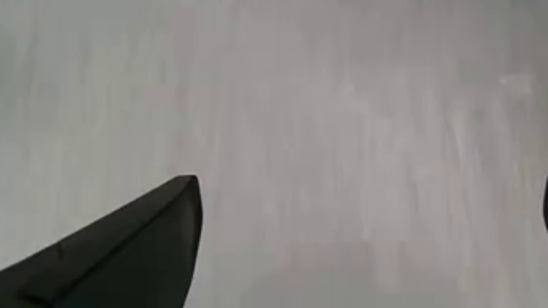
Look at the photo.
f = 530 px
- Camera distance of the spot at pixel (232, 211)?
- Approximately 25.4 centimetres.
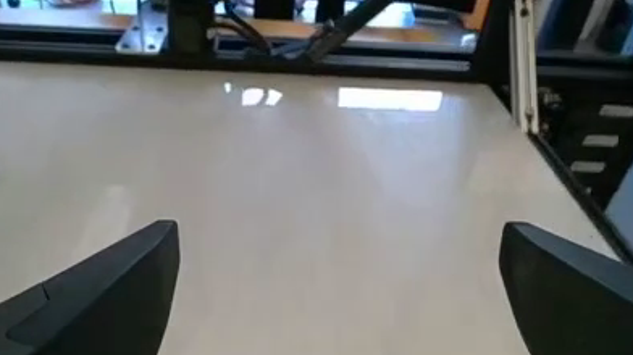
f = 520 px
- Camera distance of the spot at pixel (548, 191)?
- Approximately 48.5 centimetres.
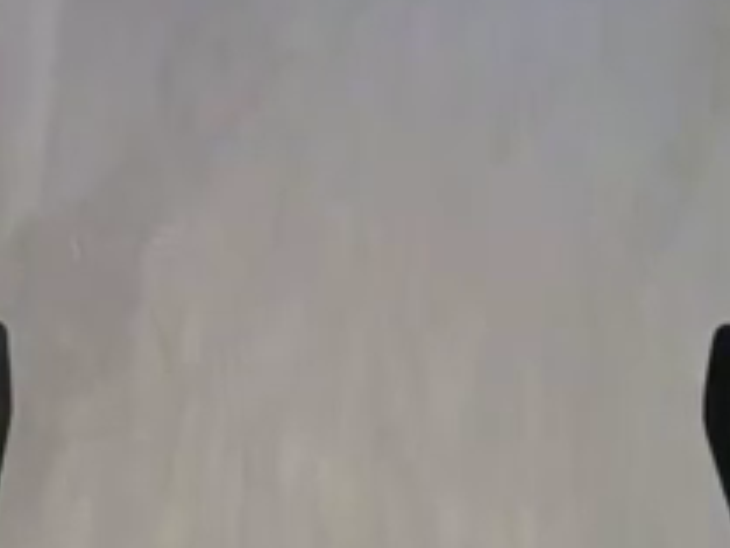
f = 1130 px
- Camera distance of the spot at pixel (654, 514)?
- Approximately 24.4 centimetres.
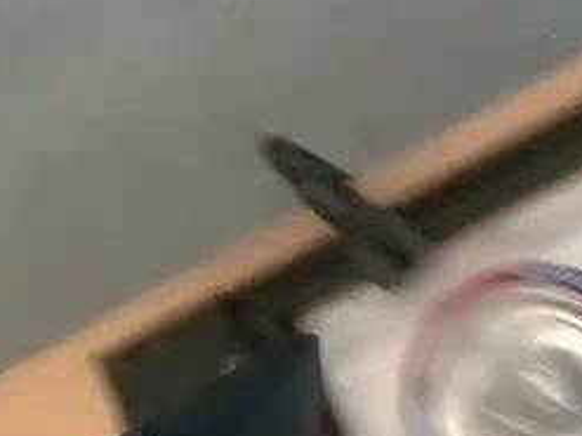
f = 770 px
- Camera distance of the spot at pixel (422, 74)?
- Approximately 116.5 centimetres.
